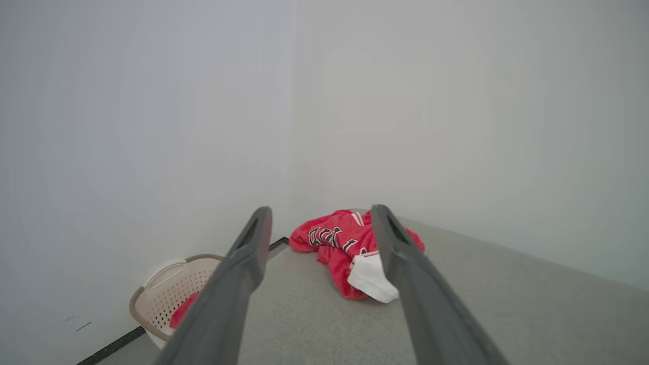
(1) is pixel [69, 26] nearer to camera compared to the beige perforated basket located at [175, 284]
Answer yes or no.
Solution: Yes.
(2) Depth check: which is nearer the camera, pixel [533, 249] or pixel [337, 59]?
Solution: Pixel [533, 249].
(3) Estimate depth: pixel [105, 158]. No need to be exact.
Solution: 50 centimeters.
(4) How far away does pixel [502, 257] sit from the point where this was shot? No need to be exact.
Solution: 39 centimeters.
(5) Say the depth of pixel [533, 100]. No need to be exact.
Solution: 53 centimeters.
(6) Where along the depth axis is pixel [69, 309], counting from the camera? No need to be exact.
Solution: 50 centimeters.
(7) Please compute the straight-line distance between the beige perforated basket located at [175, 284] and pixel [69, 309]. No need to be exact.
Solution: 23 centimeters.
